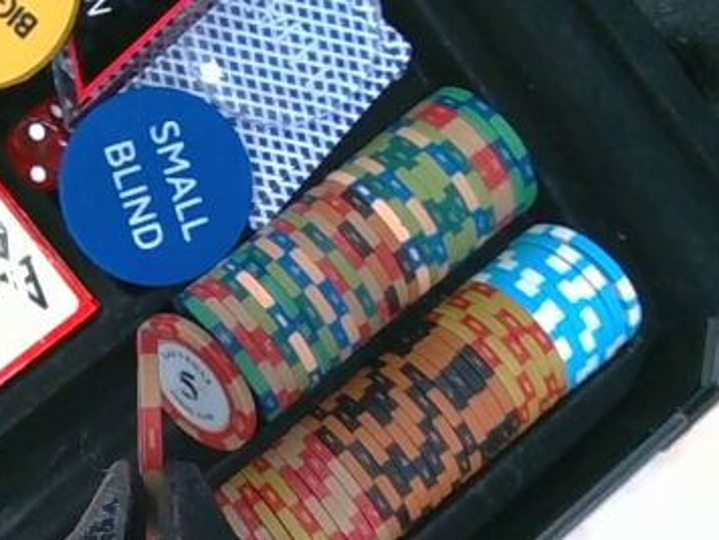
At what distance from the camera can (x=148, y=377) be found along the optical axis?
0.472ft

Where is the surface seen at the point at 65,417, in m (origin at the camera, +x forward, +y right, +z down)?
(0.214, -0.075, 0.038)

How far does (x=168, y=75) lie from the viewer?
0.718 ft

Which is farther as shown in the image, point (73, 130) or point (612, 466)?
point (612, 466)

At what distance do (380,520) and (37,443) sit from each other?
0.291ft

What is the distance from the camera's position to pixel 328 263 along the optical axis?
21.3cm

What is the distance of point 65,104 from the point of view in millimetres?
205

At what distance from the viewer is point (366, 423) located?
0.217 meters

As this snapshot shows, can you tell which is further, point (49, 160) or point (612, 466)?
point (612, 466)

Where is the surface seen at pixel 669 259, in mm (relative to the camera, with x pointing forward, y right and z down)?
(239, 76, -2)

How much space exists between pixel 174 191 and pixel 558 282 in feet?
0.326

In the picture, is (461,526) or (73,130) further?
(461,526)

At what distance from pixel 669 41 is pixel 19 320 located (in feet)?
0.567

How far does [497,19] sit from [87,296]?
0.395ft

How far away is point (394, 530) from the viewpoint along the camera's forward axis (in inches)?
8.54

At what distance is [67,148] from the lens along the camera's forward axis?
20.5 centimetres

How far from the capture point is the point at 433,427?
21.8 centimetres

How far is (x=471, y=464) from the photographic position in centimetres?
22.6

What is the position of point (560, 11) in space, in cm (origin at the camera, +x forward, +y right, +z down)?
(22.4, 4.5, -6.0)

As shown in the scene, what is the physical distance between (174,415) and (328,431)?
0.140ft

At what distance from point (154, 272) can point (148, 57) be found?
52 millimetres
